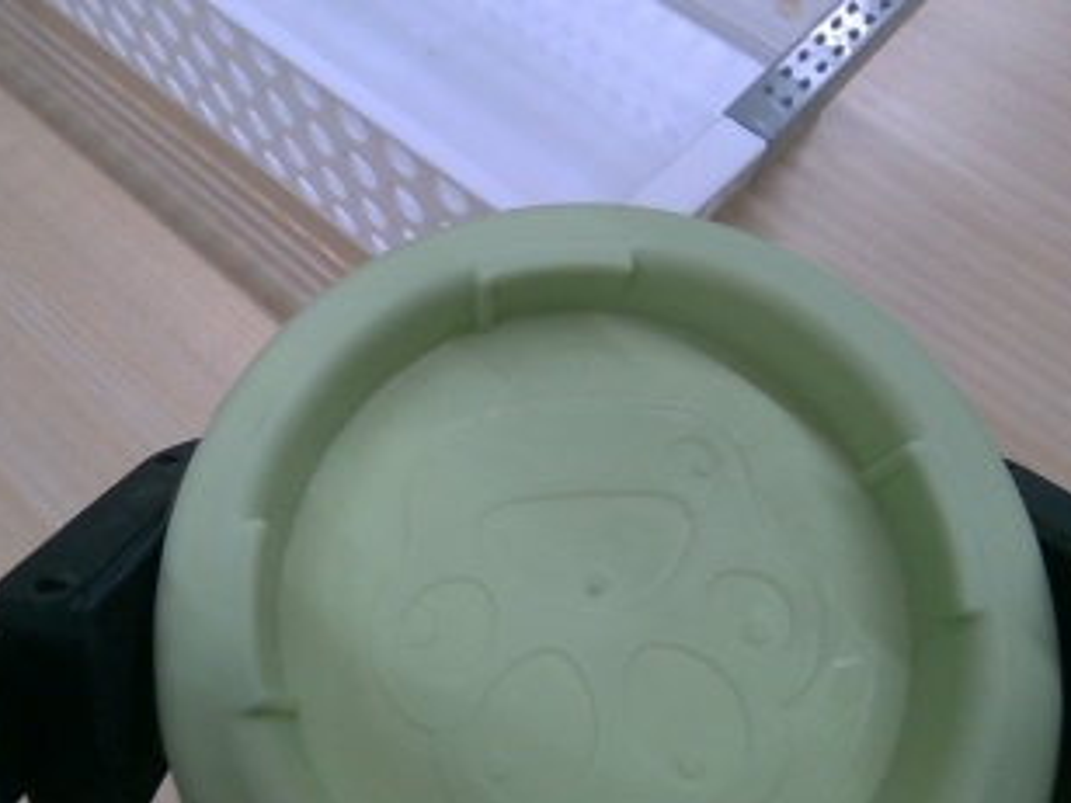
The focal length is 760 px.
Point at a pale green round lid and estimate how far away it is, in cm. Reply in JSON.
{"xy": [603, 582], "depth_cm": 7.2}
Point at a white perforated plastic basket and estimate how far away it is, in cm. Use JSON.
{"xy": [551, 130], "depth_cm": 23.6}
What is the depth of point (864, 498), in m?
0.075
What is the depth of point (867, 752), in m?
0.068
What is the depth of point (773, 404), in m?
0.078
